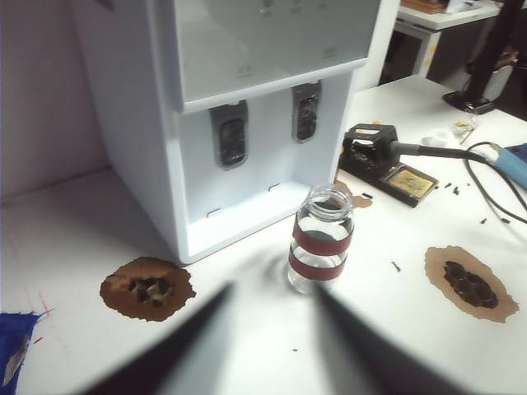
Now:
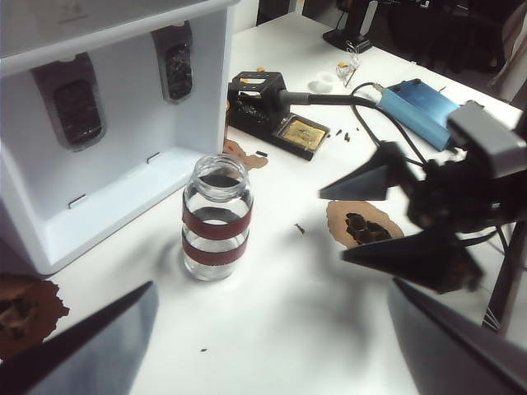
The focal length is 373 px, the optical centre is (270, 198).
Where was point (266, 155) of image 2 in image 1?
[371, 198]
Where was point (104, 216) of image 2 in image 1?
[231, 226]
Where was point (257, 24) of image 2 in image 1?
[379, 84]
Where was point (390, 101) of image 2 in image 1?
[507, 161]
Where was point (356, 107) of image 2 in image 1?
[469, 163]
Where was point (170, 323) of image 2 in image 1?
[270, 322]
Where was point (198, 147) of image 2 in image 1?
[311, 183]
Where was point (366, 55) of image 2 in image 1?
[487, 117]
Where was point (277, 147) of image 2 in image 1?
[382, 192]
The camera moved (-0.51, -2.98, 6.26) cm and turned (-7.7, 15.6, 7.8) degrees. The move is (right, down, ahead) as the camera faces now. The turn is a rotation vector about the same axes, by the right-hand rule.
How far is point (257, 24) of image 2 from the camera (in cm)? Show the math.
In image 1: (379, 84)
Lens distortion: small
With the camera's turn undone = (379, 84) rotated by (7.7, -15.6, -7.8) degrees = (258, 24)
Parallax in x = 258 - 257 = 1 px, too small to triangulate
Depth by eye ≈ 88.4 cm
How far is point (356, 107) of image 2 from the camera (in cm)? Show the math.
In image 1: (469, 163)
Lens distortion: small
With the camera's turn undone = (469, 163) rotated by (7.7, -15.6, -7.8) degrees = (347, 99)
Parallax in x = 347 - 356 = -9 px, too small to triangulate
Depth by eye ≈ 66.8 cm
